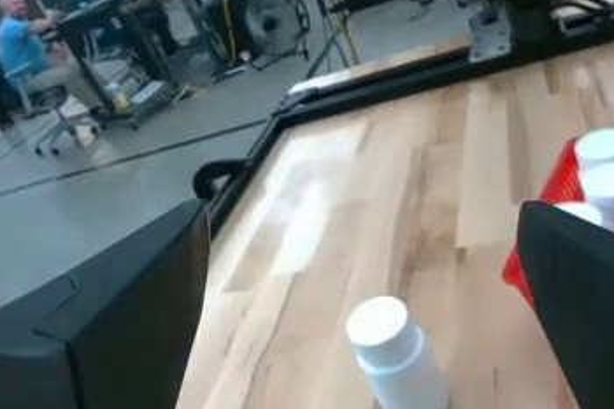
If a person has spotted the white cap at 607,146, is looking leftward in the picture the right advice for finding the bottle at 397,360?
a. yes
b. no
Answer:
a.
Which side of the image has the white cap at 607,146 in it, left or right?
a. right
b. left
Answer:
a.
